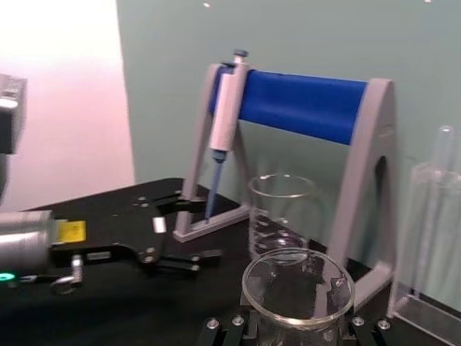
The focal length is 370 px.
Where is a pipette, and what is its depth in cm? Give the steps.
Position in the image: (231, 86)
Endpoints: (211, 133), (233, 138)
Span in pixels = sqrt((233 - 211)^2 + (138 - 133)^2) = 23 px
Actual span ≈ 3.0 cm
Distance from the camera = focal length * actual span / span in pixels = 370 * 3.0 / 23 = 48.3 cm
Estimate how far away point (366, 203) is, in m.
0.513
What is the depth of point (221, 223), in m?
0.621
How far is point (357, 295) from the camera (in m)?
0.445
